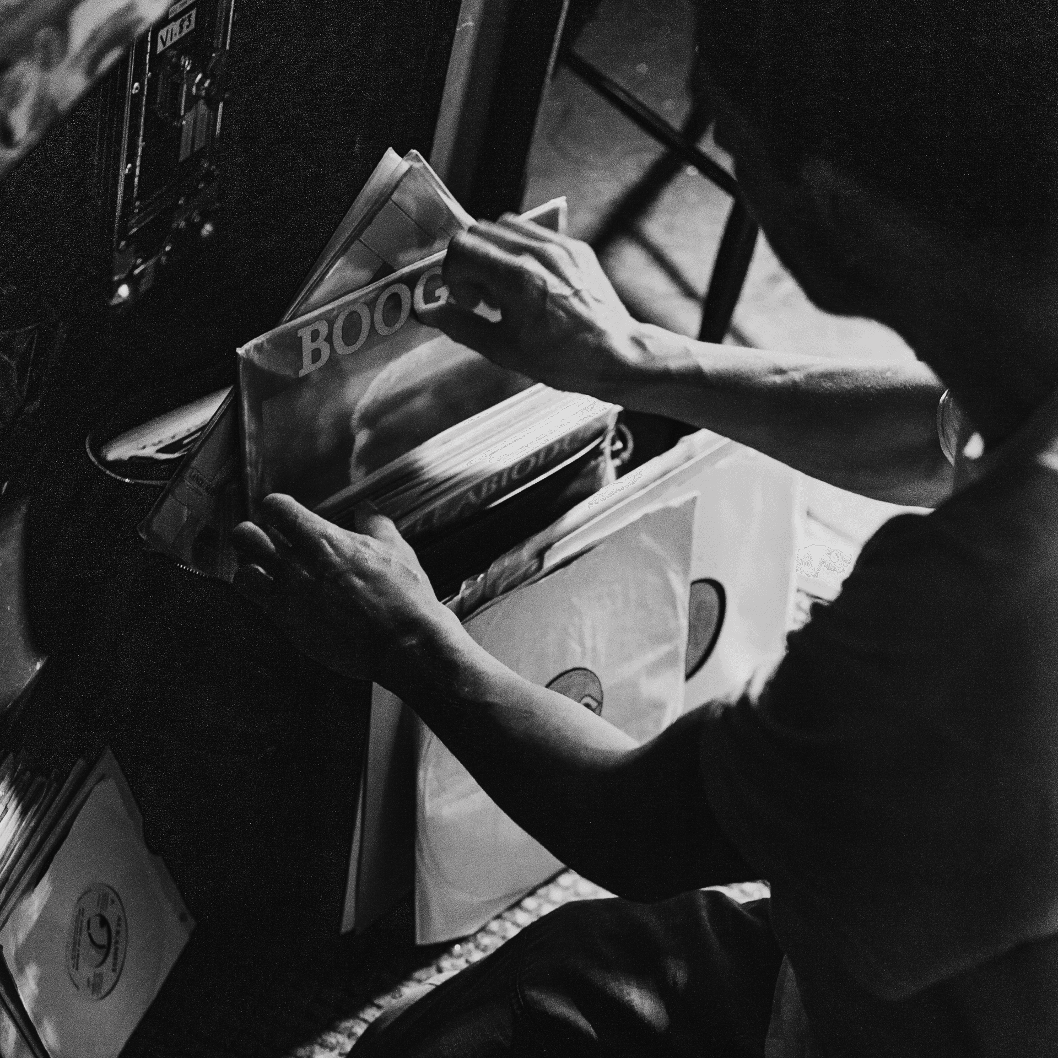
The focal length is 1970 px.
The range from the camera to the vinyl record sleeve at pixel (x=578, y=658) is 1.40 meters.
